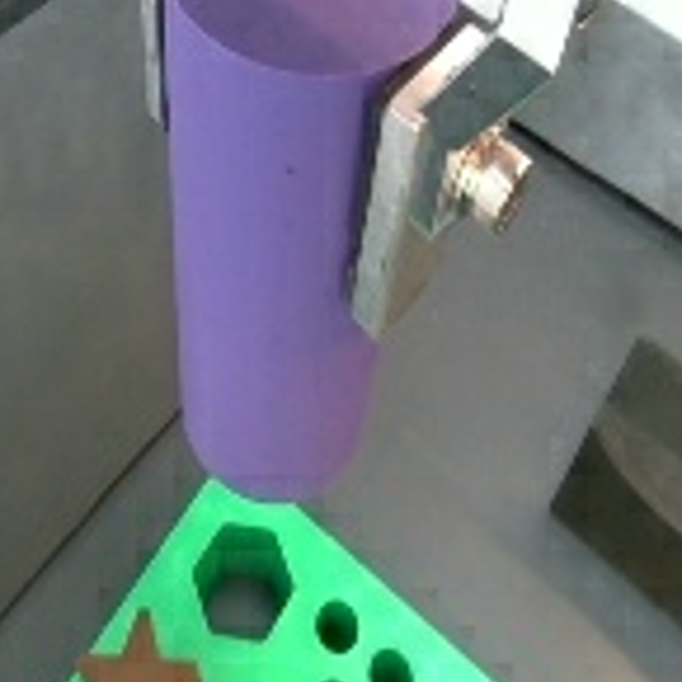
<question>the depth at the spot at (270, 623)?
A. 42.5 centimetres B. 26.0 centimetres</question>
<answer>A</answer>
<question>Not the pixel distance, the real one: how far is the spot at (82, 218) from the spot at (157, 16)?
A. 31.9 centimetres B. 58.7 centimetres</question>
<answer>A</answer>
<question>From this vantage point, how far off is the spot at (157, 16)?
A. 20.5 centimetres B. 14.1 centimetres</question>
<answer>B</answer>
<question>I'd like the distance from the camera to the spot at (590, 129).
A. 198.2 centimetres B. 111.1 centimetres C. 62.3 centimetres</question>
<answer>C</answer>
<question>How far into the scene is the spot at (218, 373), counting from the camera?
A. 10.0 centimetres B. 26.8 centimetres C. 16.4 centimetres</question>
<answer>C</answer>
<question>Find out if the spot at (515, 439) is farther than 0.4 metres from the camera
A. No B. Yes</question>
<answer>B</answer>
